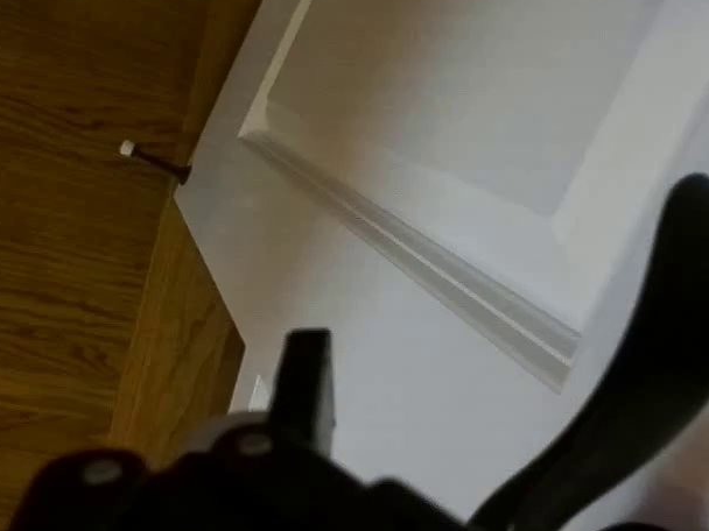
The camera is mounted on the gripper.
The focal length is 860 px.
Question: Tell me which of pixel (271, 209) and pixel (139, 87) is more distant from the lens. Tell me briefly.
Answer: Pixel (139, 87) is the farther one.

Question: Quick one: depth of pixel (22, 273)? Answer in meters. Tell me briefly.
Answer: Close to 1.031 m.

Question: What's the depth of pixel (566, 106) in this frame? Answer in meters. Tell me briefly.
Answer: Roughly 0.319 m.

Question: How far is pixel (359, 458) from where the picture was taken? Answer in meters. Tell me briefly.
Answer: I'd say 0.356 m.

Question: Figure out whether pixel (613, 143) or pixel (81, 379) is nearer the camera. Tell me briefly.
Answer: Pixel (613, 143) is closer to the camera.

